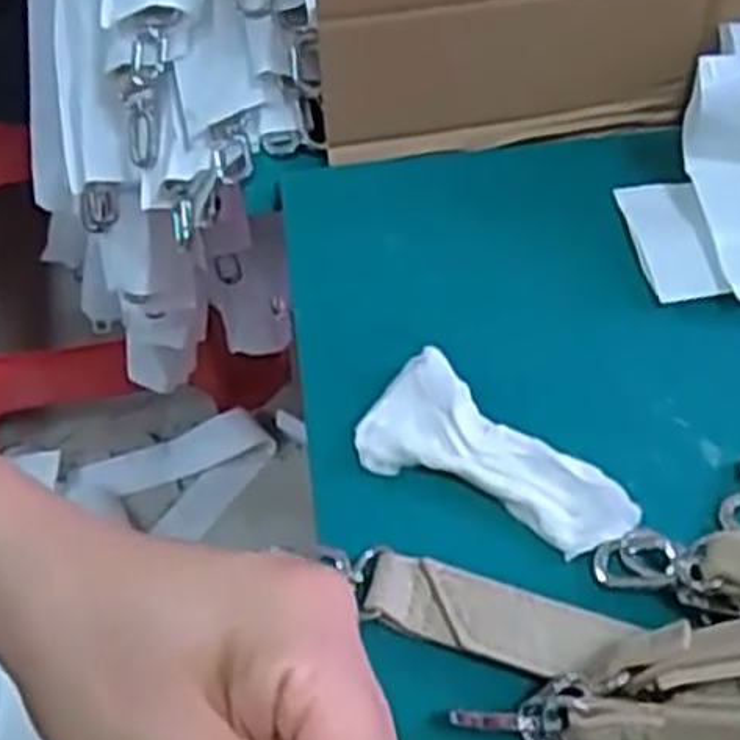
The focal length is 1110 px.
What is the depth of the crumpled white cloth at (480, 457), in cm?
38.6
